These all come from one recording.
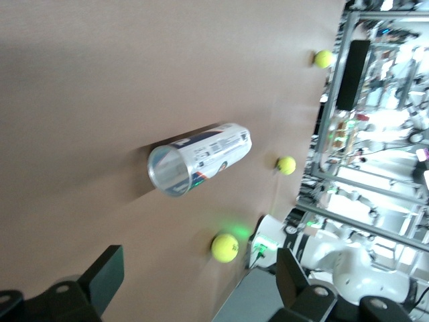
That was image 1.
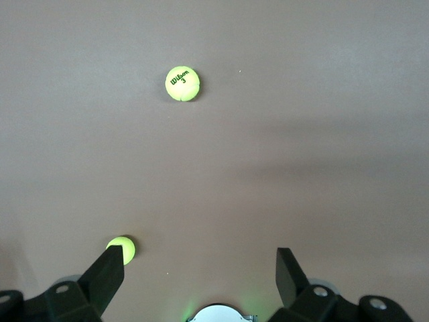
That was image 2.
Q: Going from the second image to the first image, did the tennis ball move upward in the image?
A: no
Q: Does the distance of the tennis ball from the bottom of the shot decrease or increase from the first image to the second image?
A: increase
